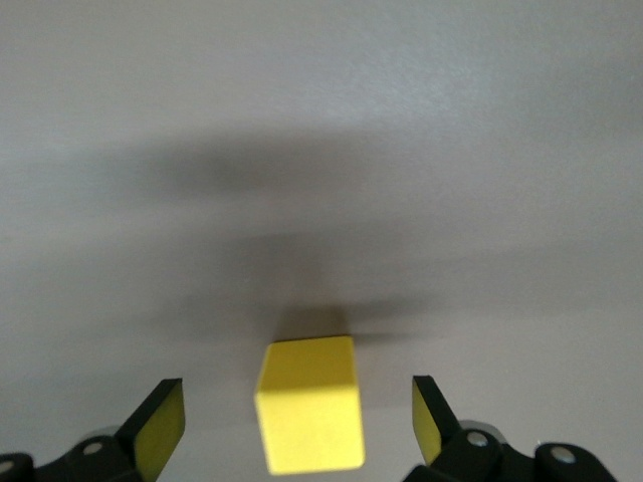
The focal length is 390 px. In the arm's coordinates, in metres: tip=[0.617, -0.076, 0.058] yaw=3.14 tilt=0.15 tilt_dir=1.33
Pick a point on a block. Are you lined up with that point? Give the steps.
Block: pixel (309, 416)
Going straight down, the gripper lands at: (307, 319)
Offset right in the image ≈ 0.003 m
Offset up in the image ≈ -0.027 m
Image right, in the arm's axes = (cos(yaw), sin(yaw)) = (cos(3.14), sin(3.14)) = (-1.000, 0.002)
Image up, in the arm's axes = (-sin(yaw), cos(yaw)) = (-0.002, -1.000)
Move = offset right × image right + offset up × image up = 0.003 × (-1.000, 0.002) + (-0.027) × (-0.002, -1.000) = (-0.003, 0.027) m
Target = tip + move = (0.617, -0.076) + (-0.003, 0.027) = (0.614, -0.049) m
Distance to move = √((-0.003)² + 0.027²) = 0.027 m
Lined up (within 0.02 m)? 0.027 ≥ 0.02, so no
